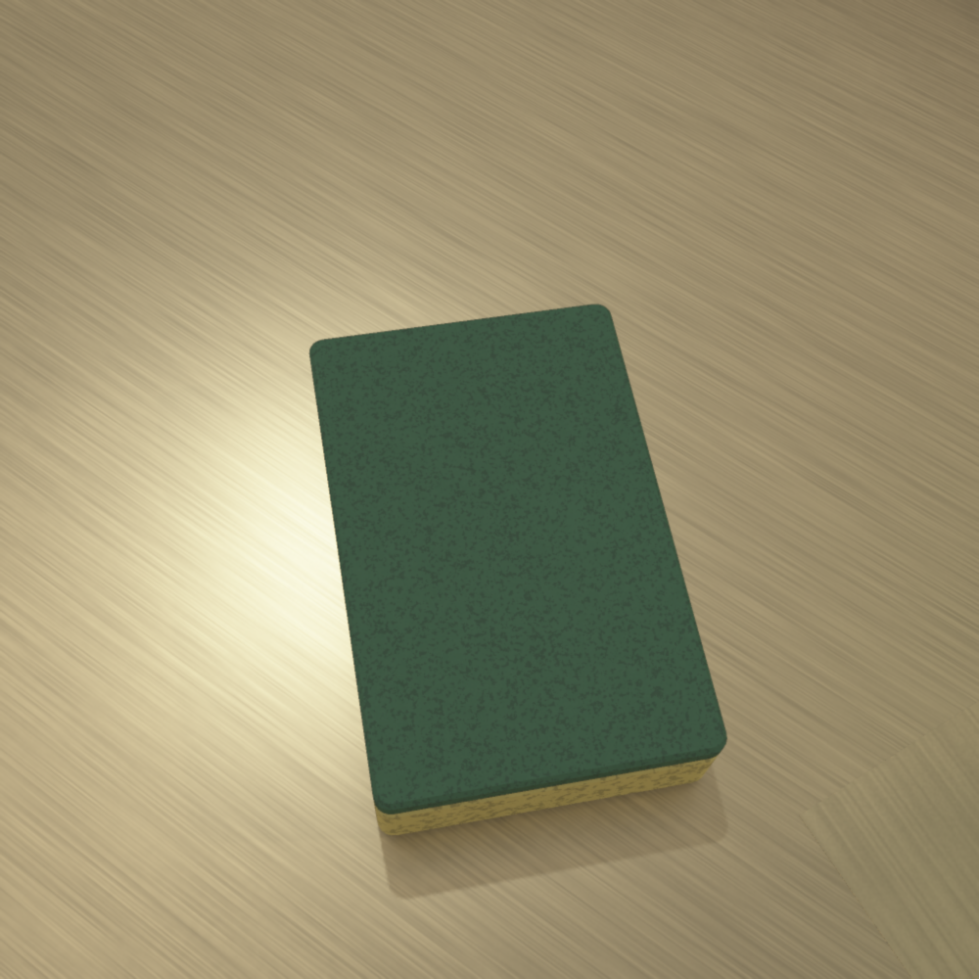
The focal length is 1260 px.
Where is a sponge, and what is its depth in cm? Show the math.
Location: (507, 571)
Edges: (485, 318), (555, 806)
Size in pixels = sqrt((555 - 485)**2 + (806 - 318)**2) = 493 px
Real size ~ 11.5 cm
Depth = focal length * real size / size in pixels = 1260 * 11.5 / 493 = 29.4 cm
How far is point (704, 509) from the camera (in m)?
0.31
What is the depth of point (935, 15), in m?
0.40
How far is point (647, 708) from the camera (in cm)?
26.2
